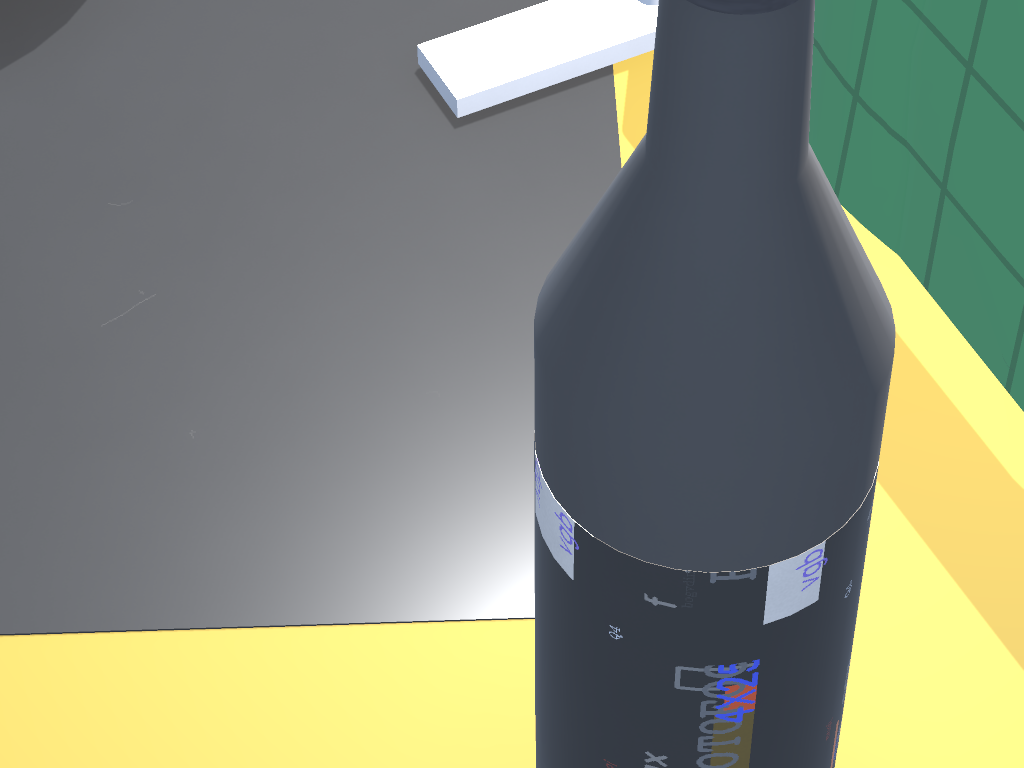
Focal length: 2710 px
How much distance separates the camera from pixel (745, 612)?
23.0 inches

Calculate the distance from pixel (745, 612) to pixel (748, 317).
3.2 inches

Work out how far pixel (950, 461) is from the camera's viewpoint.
31.0 inches

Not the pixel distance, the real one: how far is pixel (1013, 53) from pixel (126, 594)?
11.2 inches

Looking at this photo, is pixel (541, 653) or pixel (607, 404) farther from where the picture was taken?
pixel (541, 653)

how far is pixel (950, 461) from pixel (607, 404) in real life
10.3 inches

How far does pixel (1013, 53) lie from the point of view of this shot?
26.9 inches

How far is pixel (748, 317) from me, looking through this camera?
20.9 inches

